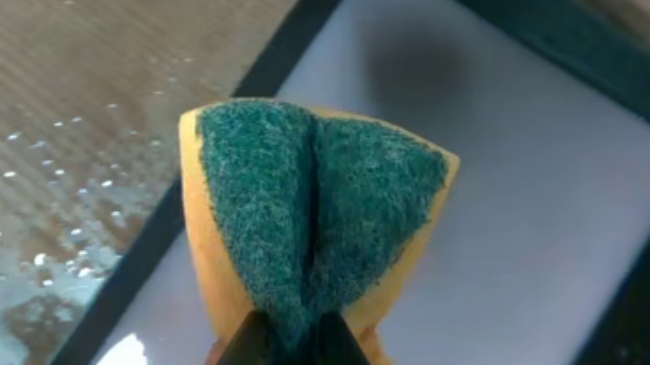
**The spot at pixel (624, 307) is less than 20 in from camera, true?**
Yes.

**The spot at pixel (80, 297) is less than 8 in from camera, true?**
No.

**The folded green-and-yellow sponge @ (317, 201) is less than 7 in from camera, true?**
Yes.

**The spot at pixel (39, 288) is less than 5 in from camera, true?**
No.

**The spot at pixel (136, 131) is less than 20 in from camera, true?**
Yes.

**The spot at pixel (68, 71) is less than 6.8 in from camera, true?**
No.

